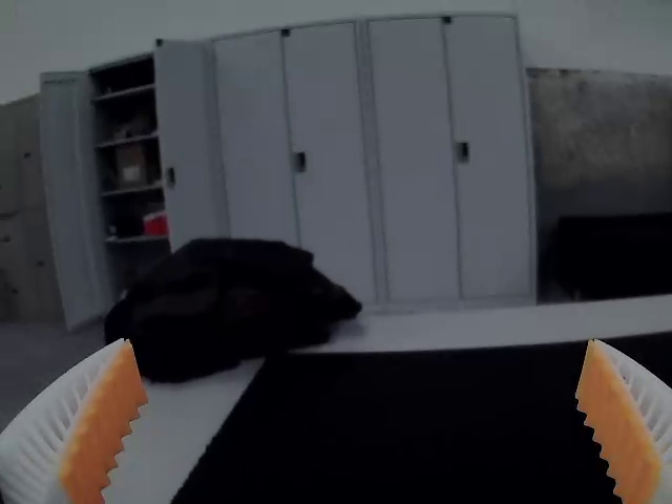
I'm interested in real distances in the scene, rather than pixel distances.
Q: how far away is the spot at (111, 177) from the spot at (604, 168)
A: 11.6 feet.
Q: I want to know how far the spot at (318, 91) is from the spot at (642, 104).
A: 7.4 feet.
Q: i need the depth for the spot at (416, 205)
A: 11.2 feet.
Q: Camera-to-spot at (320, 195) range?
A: 11.4 feet.
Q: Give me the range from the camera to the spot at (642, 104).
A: 11.6 feet.
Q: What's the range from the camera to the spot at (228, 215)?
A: 11.9 feet.
